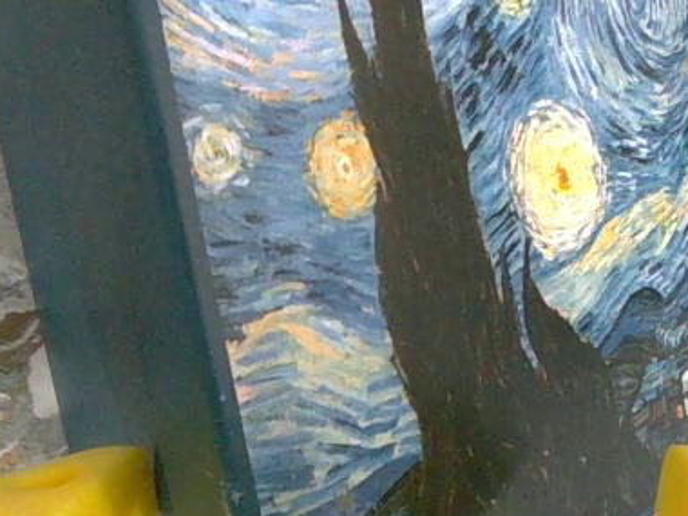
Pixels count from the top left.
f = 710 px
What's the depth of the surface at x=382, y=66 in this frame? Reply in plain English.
Looks like 3.2 in.

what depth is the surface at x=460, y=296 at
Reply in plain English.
3.5 in from the camera.

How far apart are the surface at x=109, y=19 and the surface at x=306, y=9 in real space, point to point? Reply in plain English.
Just about 0.8 in.

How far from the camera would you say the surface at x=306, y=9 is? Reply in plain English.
Maybe 3.0 in.

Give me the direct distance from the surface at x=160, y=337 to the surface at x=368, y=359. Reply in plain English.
Approximately 0.9 in.

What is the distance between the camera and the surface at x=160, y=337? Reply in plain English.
About 3.1 in.

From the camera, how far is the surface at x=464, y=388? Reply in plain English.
Looks like 3.5 in.

